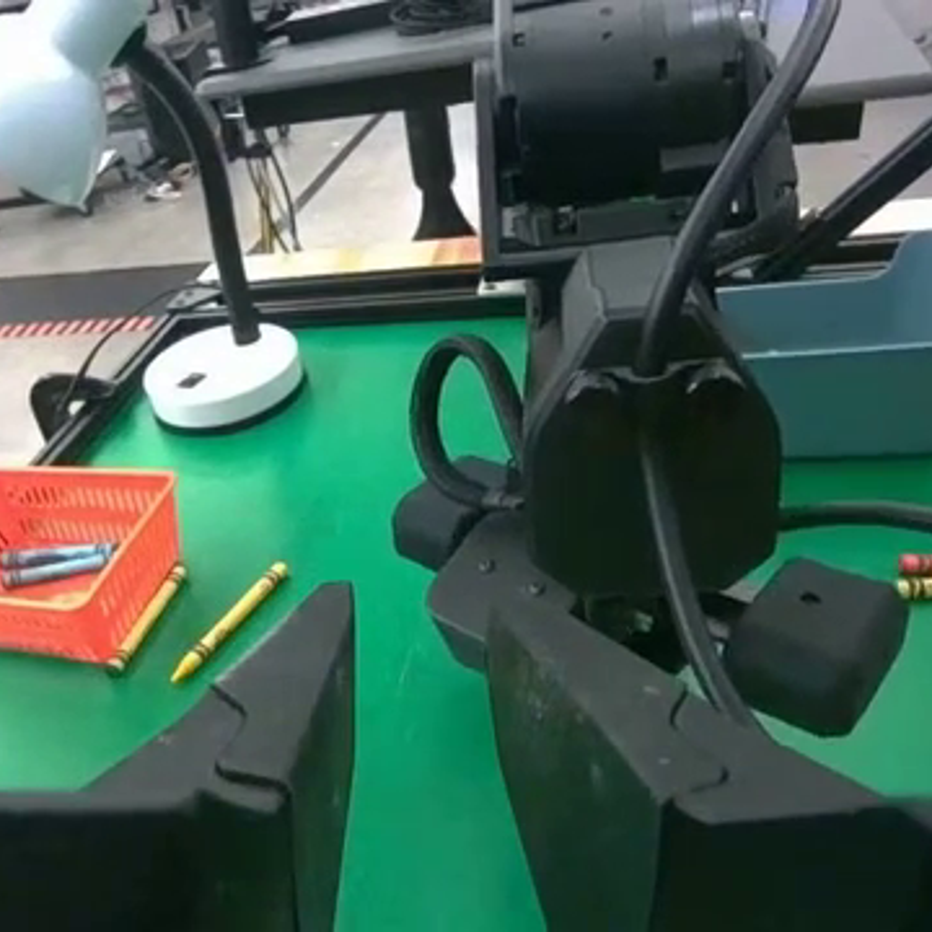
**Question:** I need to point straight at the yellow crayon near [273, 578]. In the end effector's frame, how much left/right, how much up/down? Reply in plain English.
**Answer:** The gripper should go 0.053 m left and 0.162 m down.

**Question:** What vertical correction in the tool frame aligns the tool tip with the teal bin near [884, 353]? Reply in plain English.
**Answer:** In the tool frame, the vertical correction needed to align with the teal bin near [884, 353] is 0.030 m down.

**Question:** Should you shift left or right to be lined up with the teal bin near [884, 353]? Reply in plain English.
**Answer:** The teal bin near [884, 353]? right.

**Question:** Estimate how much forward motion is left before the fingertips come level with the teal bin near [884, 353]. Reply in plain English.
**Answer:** Looks like 0.316 m.

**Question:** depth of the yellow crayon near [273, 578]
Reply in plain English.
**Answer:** That's 0.473 m.

